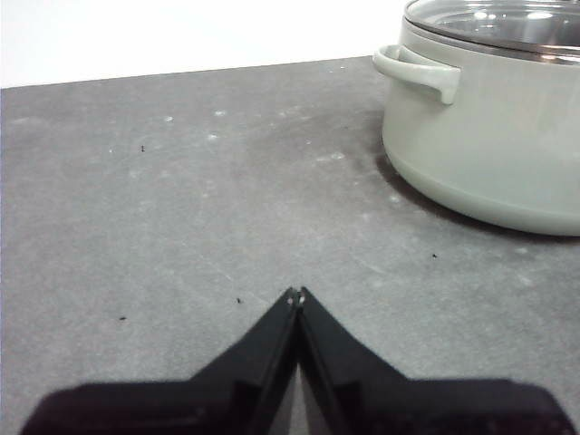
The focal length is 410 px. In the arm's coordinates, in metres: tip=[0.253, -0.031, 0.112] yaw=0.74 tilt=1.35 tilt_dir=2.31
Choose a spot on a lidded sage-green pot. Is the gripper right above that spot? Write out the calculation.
Lidded sage-green pot: pixel (495, 136)
Spot straight below the gripper: below the image
Offset right in the image ≈ 0.132 m
Offset up in the image ≈ 0.162 m
Image right, in the arm's axes = (cos(yaw), sin(yaw)) = (cos(0.74), sin(0.74)) = (0.738, 0.674)
Image up, in the arm's axes = (-sin(yaw), cos(yaw)) = (-0.674, 0.738)
Move = offset right × image right + offset up × image up = 0.132 × (0.738, 0.674) + 0.162 × (-0.674, 0.738) = (-0.012, 0.209) m
Goal = tip + move = (0.253, -0.031) + (-0.012, 0.209) = (0.241, 0.178) m
Length of the move = √((-0.012)² + 0.209²) = 0.209 m
Lined up (within 0.02 m)? 0.209 ≥ 0.02, so no
